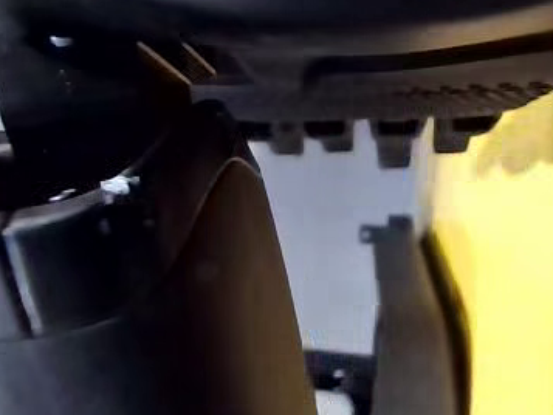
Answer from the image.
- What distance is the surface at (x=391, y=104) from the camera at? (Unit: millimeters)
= 83
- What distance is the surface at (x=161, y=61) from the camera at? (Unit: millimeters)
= 71
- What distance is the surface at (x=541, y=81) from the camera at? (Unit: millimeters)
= 74
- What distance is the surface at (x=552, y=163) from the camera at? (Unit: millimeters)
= 124
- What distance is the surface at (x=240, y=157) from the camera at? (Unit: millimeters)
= 72
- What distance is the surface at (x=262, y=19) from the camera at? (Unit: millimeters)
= 60
